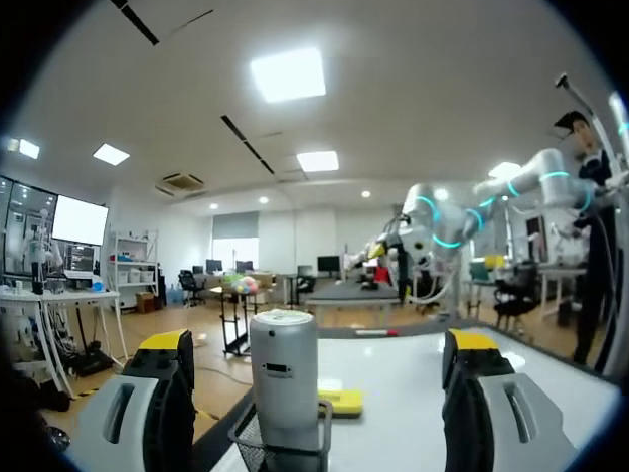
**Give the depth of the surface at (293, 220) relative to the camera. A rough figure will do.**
Approx. 524 centimeters.

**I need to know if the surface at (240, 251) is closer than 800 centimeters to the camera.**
Yes.

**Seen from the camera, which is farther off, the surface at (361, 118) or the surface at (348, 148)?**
The surface at (348, 148).

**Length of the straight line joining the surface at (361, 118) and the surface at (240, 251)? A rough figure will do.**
Approx. 434 centimeters.

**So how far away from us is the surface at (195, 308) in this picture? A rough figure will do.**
Approx. 400 centimeters.

